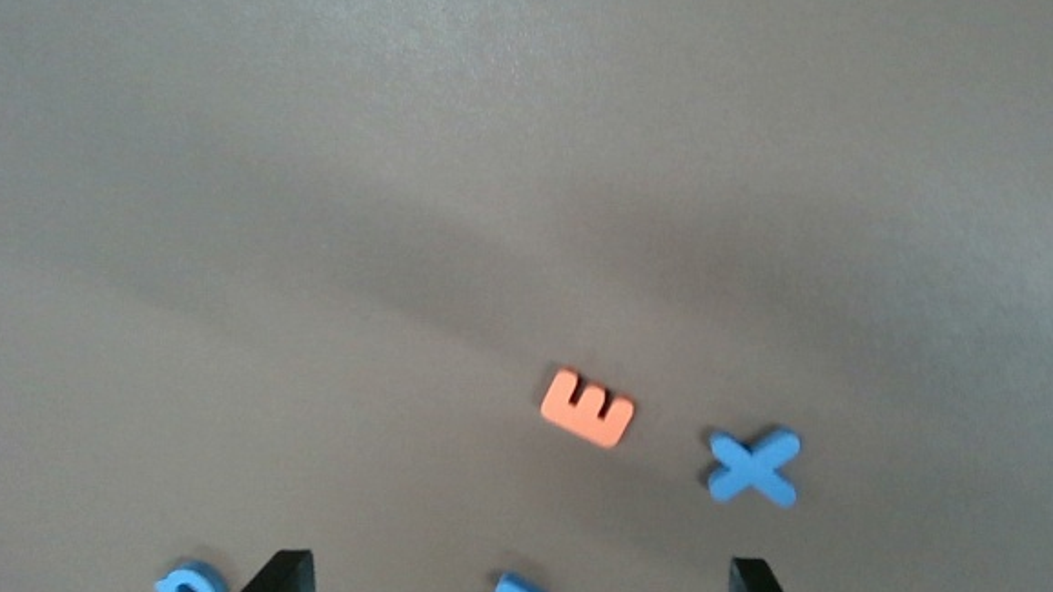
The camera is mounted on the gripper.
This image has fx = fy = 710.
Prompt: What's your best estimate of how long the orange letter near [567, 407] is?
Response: ~0.03 m

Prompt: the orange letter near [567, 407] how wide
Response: ~0.02 m

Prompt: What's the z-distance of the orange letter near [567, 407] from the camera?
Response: ~0.27 m

